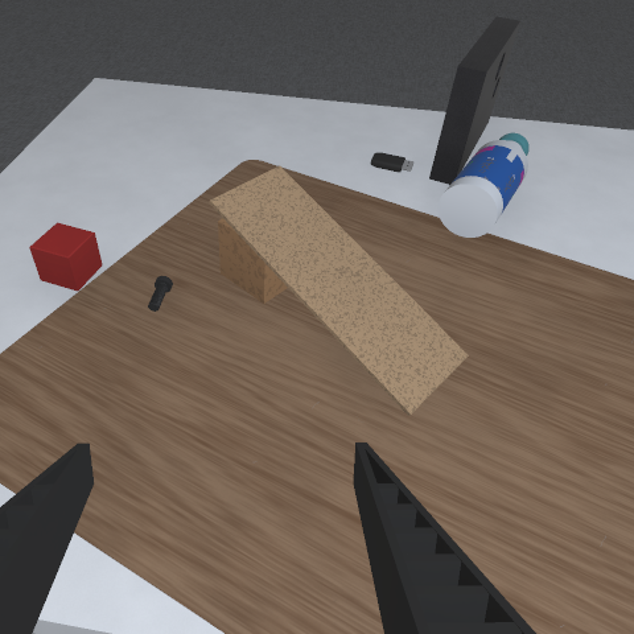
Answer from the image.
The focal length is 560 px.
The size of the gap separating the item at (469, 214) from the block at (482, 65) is 0.008 m.
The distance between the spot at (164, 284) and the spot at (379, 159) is 0.264 m.
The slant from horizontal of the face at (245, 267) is 90 degrees.
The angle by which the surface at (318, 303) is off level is 20 degrees.
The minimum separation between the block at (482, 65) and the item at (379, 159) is 0.019 m.
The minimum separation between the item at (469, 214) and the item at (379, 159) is 0.052 m.
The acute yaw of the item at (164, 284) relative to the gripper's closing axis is 81 degrees.
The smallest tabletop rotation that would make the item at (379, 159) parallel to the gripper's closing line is 21 degrees.
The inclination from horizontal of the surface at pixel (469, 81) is 90 degrees.
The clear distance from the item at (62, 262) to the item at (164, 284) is 0.050 m.
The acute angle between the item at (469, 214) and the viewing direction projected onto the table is 25 degrees.
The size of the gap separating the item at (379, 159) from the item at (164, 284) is 0.251 m.
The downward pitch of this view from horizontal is 44 degrees.
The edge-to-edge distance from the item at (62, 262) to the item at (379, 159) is 0.277 m.
